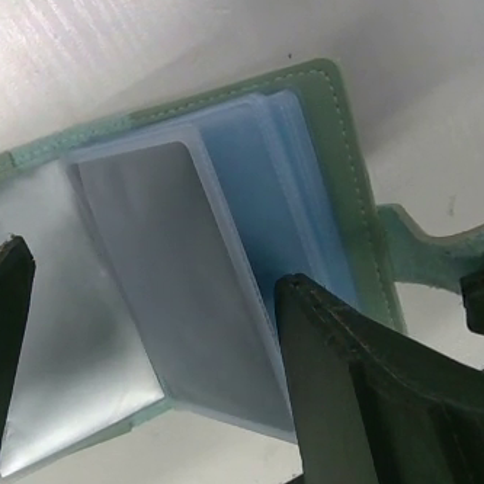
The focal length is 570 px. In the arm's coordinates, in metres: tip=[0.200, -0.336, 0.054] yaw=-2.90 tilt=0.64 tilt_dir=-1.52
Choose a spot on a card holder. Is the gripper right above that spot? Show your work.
Card holder: at (101, 371)
Going straight down, the gripper lands at: (143, 264)
Offset right in the picture ~ -0.013 m
Offset up in the picture ~ -0.041 m
Picture right, in the arm's axes = (cos(yaw), sin(yaw)) = (cos(-2.90), sin(-2.90)) = (-0.971, -0.239)
Picture up, in the arm's axes = (-sin(yaw), cos(yaw)) = (0.239, -0.971)
Move = offset right * picture right + offset up * picture up = -0.013 * (-0.971, -0.239) + (-0.041) * (0.239, -0.971) = (0.003, 0.043) m
Goal = tip + move = (0.200, -0.336) + (0.003, 0.043) = (0.203, -0.293) m
Length of the move = sqrt(0.003**2 + 0.043**2) = 0.043 m
Lined up (within 0.02 m)? 0.043 >= 0.02, so no
